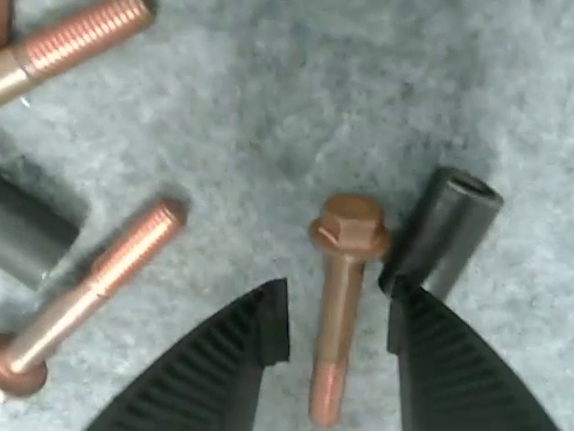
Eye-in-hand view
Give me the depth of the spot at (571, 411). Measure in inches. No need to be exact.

6 inches, roughly.

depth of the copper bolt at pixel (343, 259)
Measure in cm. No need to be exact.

The copper bolt at pixel (343, 259) sits about 13 centimeters away.

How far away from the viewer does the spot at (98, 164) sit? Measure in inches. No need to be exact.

5 inches.

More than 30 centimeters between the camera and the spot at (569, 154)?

no

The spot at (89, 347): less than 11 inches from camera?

yes

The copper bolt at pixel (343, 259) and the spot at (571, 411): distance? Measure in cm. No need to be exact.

Approximately 10 centimeters.

